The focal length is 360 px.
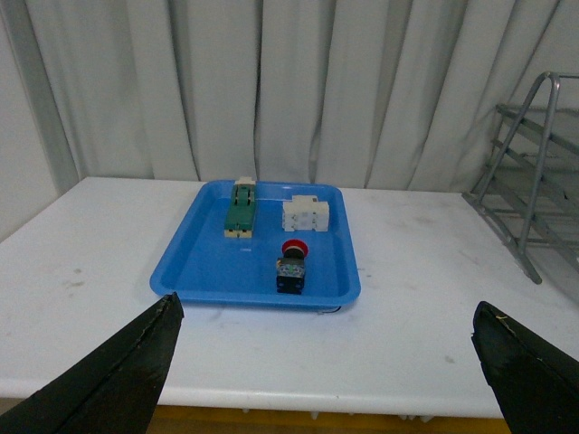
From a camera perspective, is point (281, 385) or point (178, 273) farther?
point (178, 273)

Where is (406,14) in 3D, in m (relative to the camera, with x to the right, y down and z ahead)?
(0.186, -0.328, 0.566)

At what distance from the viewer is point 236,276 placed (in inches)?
19.87

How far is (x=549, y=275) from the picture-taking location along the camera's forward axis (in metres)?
0.527

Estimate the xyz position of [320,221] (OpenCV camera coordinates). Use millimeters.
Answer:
(52, -2, 599)

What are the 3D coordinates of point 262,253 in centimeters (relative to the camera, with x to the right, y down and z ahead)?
(-4.0, 4.8, 55.4)

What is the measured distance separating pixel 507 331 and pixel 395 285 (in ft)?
1.412

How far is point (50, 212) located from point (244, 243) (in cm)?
36.9

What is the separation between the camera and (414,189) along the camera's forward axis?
75.0 cm

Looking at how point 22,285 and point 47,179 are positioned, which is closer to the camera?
point 22,285

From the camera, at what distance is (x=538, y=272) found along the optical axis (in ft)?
1.750

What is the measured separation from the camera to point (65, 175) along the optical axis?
2.349 ft

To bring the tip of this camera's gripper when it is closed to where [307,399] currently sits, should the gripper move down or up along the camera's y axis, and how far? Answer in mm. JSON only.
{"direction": "down", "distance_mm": 152}

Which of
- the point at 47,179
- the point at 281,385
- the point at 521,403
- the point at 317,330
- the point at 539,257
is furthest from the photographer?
the point at 47,179

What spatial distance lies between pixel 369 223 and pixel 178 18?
47.0 centimetres

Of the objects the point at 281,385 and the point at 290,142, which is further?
the point at 290,142

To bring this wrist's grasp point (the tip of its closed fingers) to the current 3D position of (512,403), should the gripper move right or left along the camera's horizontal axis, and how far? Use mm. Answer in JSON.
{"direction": "right", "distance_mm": 44}

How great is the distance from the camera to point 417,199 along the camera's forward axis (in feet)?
2.400

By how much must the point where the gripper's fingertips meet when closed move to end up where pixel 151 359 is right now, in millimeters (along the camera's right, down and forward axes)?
(-41, 10, -19)

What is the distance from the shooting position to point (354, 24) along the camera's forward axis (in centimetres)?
56.5

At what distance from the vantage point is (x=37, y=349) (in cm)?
39.0

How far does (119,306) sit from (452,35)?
2.136 ft

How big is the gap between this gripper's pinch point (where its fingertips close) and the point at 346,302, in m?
0.337

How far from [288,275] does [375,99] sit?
0.373 metres

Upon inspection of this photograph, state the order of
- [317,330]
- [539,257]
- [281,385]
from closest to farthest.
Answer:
1. [281,385]
2. [317,330]
3. [539,257]

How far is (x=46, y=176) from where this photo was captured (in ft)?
2.181

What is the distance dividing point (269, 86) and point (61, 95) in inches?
15.27
